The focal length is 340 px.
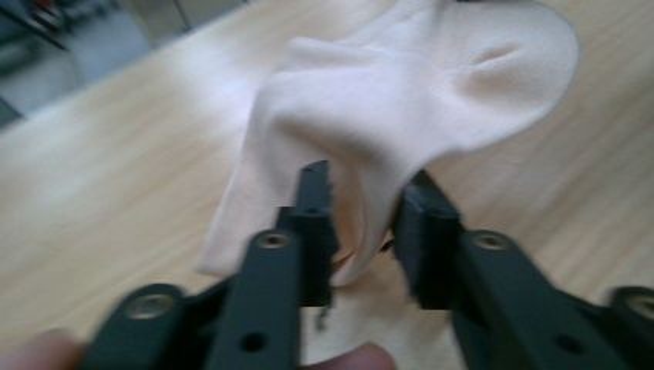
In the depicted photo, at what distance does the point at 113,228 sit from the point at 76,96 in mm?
206

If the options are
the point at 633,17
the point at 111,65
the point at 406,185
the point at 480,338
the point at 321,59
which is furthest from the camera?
the point at 111,65

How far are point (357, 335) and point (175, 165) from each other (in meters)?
0.159

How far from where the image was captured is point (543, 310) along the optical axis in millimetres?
52

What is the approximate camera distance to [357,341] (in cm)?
12.5

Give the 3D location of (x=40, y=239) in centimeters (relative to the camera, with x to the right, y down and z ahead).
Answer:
(-17.4, 3.3, 20.1)

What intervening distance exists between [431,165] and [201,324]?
0.135 m

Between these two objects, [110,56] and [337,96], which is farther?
[110,56]

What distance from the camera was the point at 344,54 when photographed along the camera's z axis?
0.134 m

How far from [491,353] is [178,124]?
24.7 cm

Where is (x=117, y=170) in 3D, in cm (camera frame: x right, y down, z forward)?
(-14.3, -1.0, 22.8)

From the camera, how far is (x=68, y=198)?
22.1cm

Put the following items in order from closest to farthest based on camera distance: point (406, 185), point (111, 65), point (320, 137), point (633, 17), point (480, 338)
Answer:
point (480, 338)
point (406, 185)
point (320, 137)
point (633, 17)
point (111, 65)

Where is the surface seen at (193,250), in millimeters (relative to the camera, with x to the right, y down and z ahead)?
(-68, 33, 170)

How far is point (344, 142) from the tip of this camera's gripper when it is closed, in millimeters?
23

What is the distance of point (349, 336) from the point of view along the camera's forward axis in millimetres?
127

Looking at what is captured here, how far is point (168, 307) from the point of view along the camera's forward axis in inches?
2.38

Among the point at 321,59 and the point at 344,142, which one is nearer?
the point at 344,142

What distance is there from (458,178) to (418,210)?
9.3 centimetres

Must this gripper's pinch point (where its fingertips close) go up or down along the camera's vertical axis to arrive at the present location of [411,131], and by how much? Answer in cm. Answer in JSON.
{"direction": "up", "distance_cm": 2.3}

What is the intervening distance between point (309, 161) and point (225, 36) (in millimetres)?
266

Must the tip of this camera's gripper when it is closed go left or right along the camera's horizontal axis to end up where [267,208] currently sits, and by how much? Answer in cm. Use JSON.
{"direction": "left", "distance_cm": 3.6}

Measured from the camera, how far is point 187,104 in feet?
0.865

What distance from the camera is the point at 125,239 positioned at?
7.30 inches

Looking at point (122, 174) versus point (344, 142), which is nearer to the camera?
point (344, 142)

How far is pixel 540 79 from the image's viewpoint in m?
0.113

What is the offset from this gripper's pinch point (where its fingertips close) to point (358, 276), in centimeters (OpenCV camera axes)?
(0.3, 2.9, 2.0)
